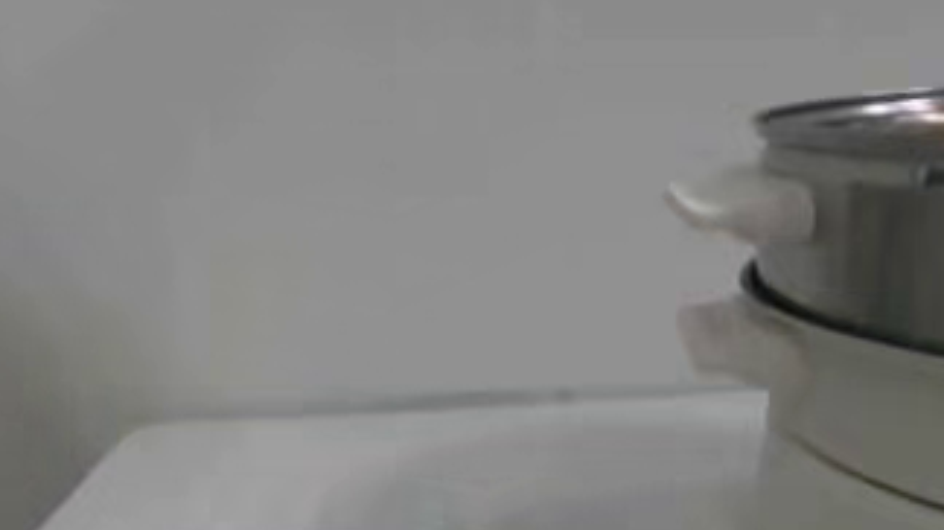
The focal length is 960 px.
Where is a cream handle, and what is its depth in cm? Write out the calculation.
Pixel: (741, 202)
Edge pixels: (671, 205), (814, 205)
Apparent size = 814 - 671 = 143 px
True size ~ 5.3 cm
Distance = focal length * true size / apparent size = 960 * 5.3 / 143 = 35.6 cm
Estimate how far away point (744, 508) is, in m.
0.55
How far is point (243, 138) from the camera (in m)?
0.71
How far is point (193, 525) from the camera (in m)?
0.58
